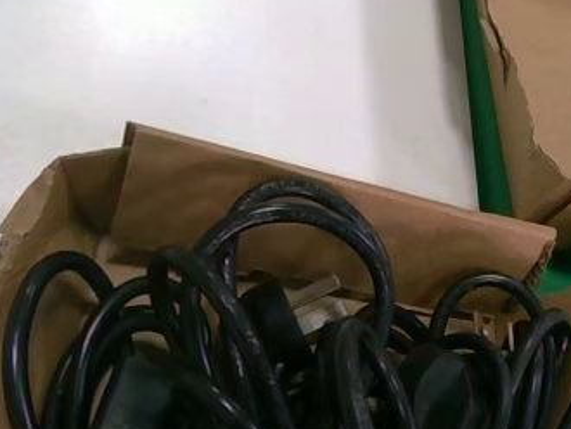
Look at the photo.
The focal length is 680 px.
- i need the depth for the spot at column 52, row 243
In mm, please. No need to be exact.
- 241 millimeters
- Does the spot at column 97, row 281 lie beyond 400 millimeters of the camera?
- no
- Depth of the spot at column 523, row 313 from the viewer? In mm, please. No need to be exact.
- 290 millimeters
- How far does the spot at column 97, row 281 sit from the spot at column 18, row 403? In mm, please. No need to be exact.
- 49 millimeters
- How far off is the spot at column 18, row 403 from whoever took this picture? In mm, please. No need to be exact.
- 196 millimeters
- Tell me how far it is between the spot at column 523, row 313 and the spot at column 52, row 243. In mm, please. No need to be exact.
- 194 millimeters
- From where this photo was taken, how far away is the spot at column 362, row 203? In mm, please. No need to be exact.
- 250 millimeters
